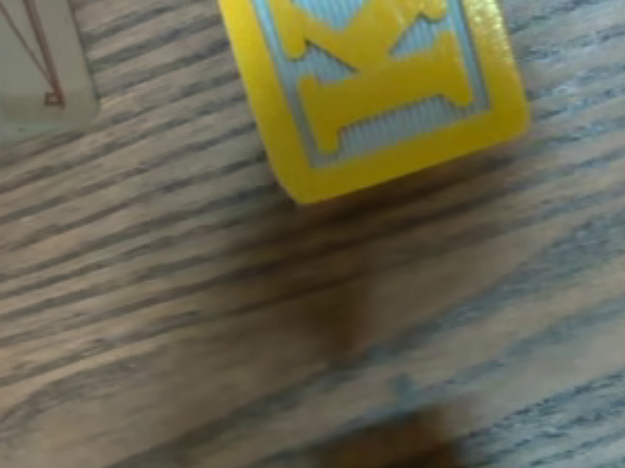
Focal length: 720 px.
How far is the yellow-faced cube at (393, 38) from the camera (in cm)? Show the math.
Physical size: about 3.0 cm
Edge pixels: (246, 85), (497, 6)
Apparent size = sqrt((497 - 246)^2 + (85 - 6)^2) = 263 px
Depth = focal length * physical size / apparent size = 720 * 3.0 / 263 = 8.2 cm
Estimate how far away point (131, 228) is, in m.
0.123
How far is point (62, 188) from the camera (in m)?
0.122
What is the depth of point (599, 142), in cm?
11.1
